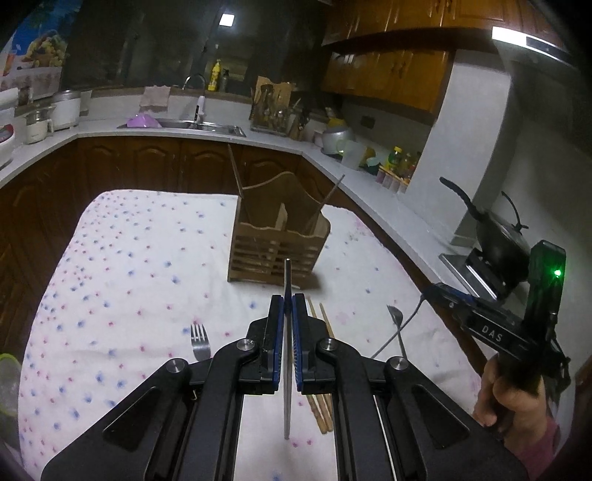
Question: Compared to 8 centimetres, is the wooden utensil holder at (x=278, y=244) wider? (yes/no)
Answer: yes

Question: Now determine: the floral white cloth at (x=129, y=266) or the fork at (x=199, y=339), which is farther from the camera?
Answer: the floral white cloth

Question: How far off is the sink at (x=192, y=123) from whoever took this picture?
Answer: 134.9 centimetres

